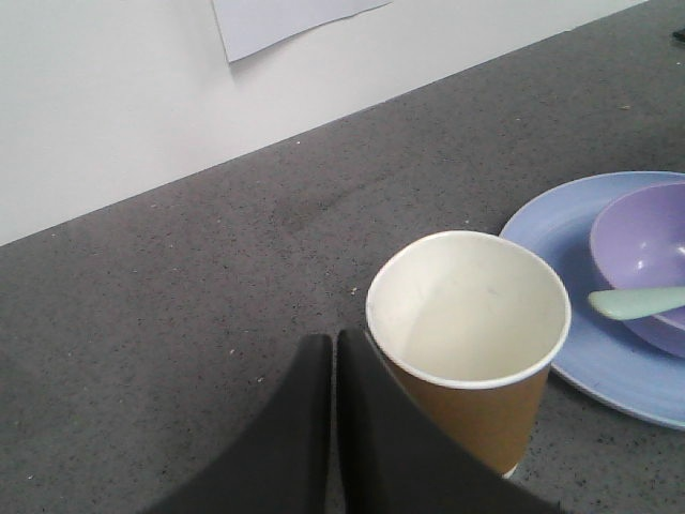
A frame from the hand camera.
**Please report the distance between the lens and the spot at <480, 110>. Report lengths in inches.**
23.3 inches

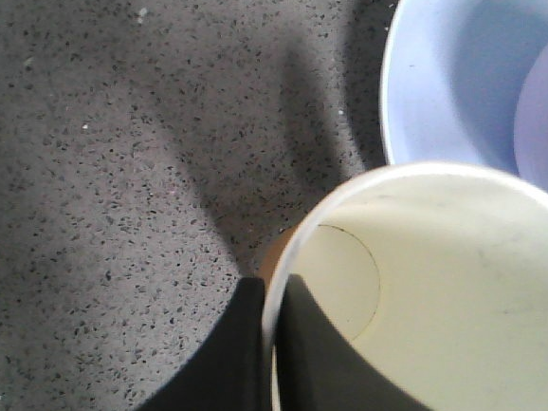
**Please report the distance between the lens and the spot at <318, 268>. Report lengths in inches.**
8.1 inches

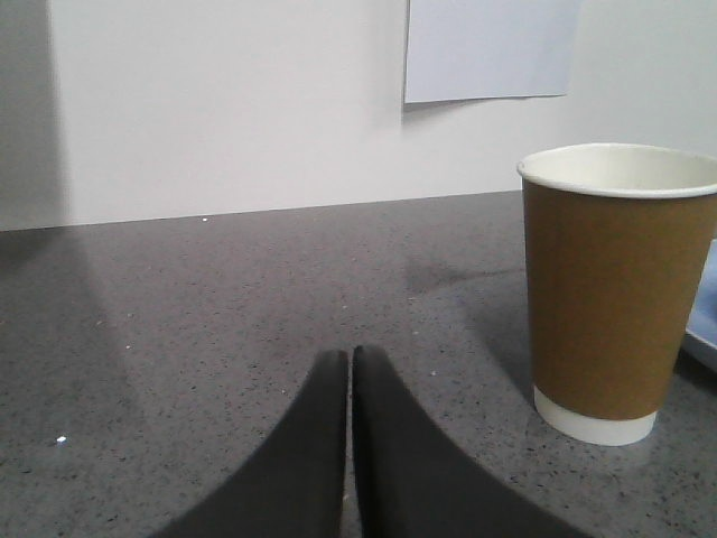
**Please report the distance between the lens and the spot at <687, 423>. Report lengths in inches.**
10.8 inches

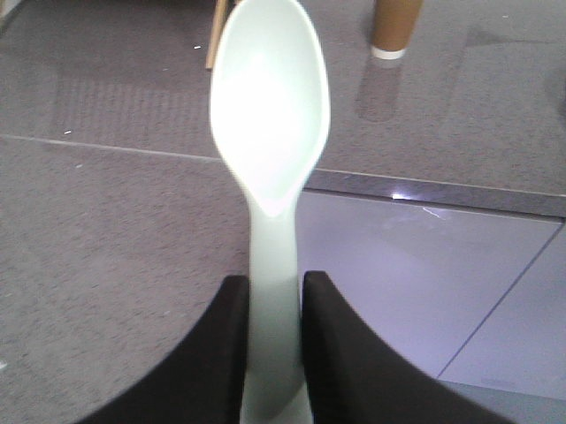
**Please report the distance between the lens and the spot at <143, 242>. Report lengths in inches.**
20.5 inches

